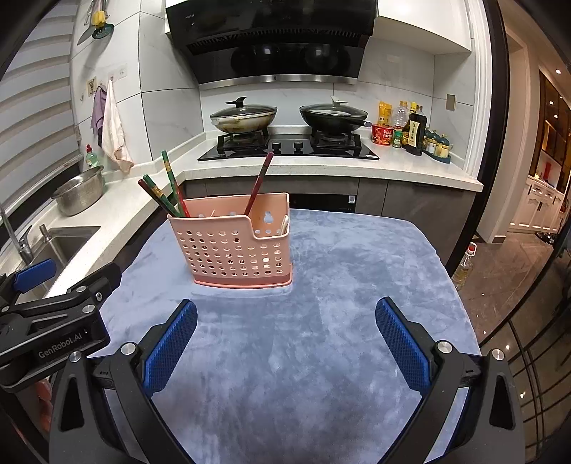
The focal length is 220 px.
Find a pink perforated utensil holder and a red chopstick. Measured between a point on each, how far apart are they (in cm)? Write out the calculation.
Pink perforated utensil holder: pixel (228, 248), depth ≈ 32.8 cm
Red chopstick: pixel (258, 186), depth ≈ 31.6 cm
Difference across the image ≈ 10.4 cm
Depth difference = 32.8 - 31.6 = 1.2 cm
Distance = √(difference across the image² + depth difference²) = √(10.4² + 1.2²) = 10.5 cm
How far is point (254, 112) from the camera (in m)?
0.843
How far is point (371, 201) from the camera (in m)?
0.829
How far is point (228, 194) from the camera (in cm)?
83.8
